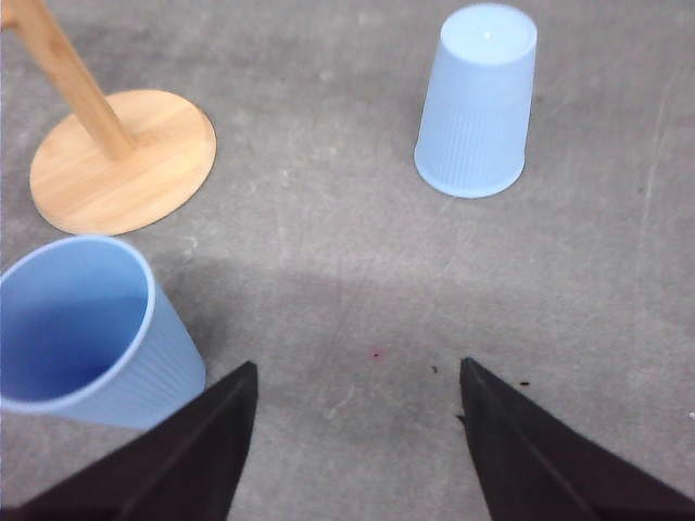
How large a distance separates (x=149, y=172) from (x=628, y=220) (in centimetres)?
35.7

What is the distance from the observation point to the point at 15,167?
41.8 cm

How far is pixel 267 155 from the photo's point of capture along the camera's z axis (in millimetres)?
401

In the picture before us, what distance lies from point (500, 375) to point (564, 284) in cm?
7.7

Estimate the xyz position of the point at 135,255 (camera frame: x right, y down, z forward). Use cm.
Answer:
(-10.4, -0.2, 23.1)

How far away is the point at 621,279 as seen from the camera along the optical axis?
12.64 inches

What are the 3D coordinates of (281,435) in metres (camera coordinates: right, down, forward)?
(-0.044, 0.104, 0.289)

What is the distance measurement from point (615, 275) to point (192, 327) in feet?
0.920

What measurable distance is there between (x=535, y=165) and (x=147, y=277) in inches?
11.25

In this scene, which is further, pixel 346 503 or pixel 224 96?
pixel 224 96

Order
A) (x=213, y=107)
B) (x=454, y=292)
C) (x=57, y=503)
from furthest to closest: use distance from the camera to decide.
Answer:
(x=213, y=107), (x=454, y=292), (x=57, y=503)

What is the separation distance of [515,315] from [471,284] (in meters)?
0.034

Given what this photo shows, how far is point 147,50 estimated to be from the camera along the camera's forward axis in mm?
484

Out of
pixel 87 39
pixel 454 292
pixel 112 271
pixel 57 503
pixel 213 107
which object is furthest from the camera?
pixel 87 39

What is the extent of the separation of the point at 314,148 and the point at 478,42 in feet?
0.524

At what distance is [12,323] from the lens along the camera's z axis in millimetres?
236

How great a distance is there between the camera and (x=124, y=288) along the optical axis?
0.270 meters

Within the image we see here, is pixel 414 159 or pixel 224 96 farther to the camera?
pixel 224 96

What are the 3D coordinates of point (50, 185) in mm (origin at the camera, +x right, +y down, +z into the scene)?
(-241, -58, 389)

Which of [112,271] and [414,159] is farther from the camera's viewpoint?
[414,159]

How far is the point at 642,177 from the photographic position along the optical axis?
1.181 feet

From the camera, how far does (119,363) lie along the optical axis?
0.205 metres

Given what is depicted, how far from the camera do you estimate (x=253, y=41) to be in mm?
478
